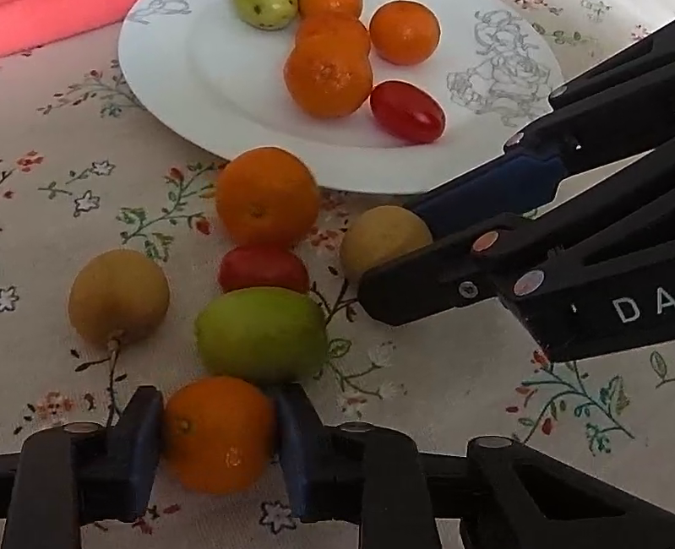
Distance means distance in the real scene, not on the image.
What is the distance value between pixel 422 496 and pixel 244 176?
12.8cm

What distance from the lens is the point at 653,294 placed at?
4.08 inches

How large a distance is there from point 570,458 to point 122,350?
0.138 m

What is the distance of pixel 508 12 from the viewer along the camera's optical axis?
0.309 meters

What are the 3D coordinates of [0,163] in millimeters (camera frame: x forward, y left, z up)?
(215, 129, 43)

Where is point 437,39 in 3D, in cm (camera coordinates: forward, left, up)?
(27.2, -4.8, 10.6)

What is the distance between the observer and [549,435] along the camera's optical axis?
180mm

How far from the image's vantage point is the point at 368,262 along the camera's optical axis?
0.617 ft

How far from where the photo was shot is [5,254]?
0.618 ft

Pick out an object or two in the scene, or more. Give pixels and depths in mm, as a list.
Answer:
- white plate (172,87): 239 mm

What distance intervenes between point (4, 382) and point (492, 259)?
0.449 feet

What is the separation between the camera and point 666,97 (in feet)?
0.505

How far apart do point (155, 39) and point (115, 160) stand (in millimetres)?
72

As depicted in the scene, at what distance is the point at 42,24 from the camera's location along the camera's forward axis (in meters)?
0.265

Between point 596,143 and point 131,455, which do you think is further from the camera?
point 596,143

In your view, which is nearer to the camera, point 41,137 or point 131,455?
point 131,455

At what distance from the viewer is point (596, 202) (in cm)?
12.6

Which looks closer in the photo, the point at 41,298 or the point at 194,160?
the point at 41,298
